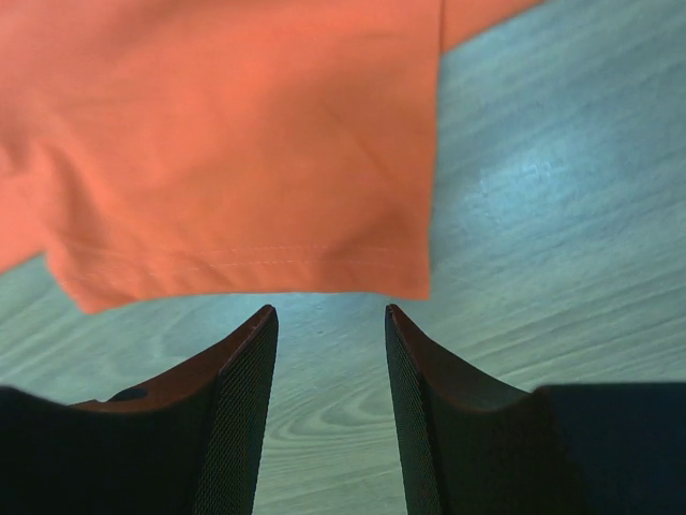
Which is at less depth: the spot at (347, 341) or the spot at (187, 498)?
A: the spot at (347, 341)
B: the spot at (187, 498)
Answer: B
How far back from the lens is the spot at (543, 148)?
A: 359 millimeters
B: 149 millimeters
C: 231 millimeters
D: 96 millimeters
Answer: B
How far does the camera sit from the spot at (445, 261)?
A: 724 millimeters
B: 170 millimeters
C: 82 millimeters
D: 351 millimeters
Answer: B
From this vantage point, how far off is the spot at (354, 472)?
A: 225 millimeters
B: 343 millimeters
Answer: A
which one is more distant the spot at (316, 233) or the spot at (289, 387)
A: the spot at (289, 387)
B: the spot at (316, 233)
Answer: A
